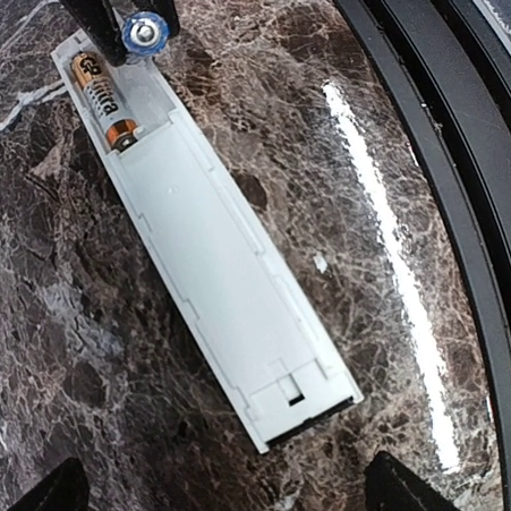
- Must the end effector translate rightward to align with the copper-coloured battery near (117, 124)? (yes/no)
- No.
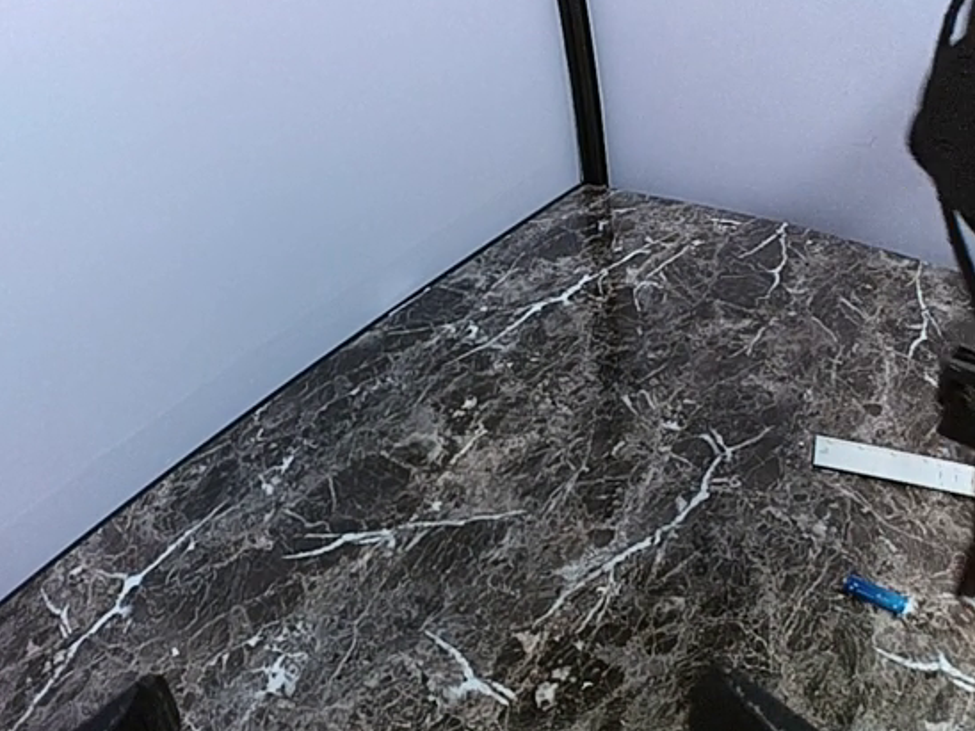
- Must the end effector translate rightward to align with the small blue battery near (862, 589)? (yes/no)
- Yes.
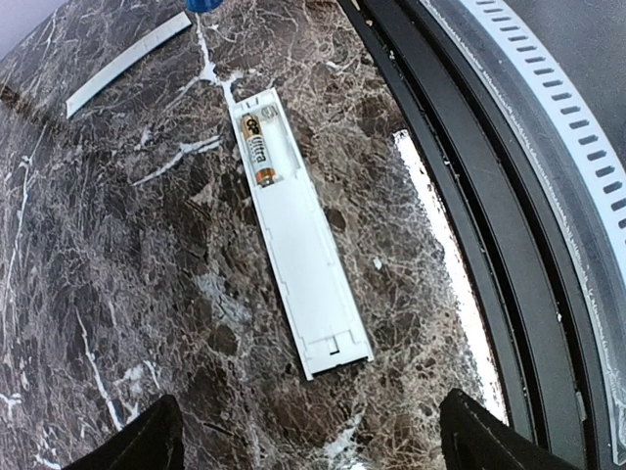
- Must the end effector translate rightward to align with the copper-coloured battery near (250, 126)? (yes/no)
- No.
